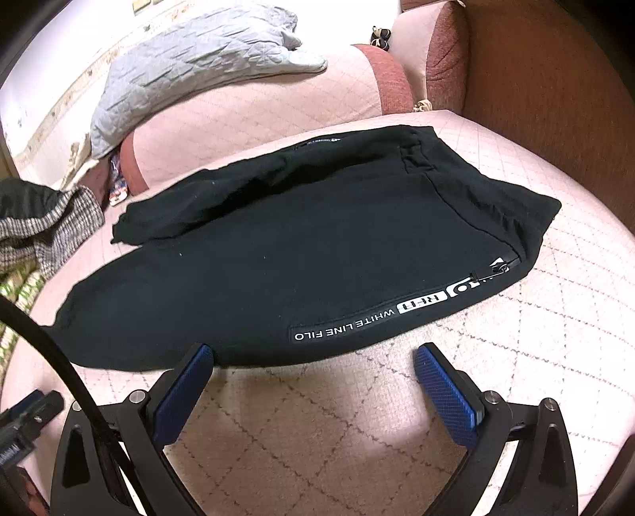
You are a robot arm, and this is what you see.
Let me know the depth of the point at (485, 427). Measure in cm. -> 4.8 cm.
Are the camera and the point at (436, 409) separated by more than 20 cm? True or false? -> False.
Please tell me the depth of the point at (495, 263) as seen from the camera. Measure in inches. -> 4.7 in.
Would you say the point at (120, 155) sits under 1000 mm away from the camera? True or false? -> True.
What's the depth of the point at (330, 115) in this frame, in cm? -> 46.9 cm.
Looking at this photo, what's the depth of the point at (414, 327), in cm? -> 11.7 cm.
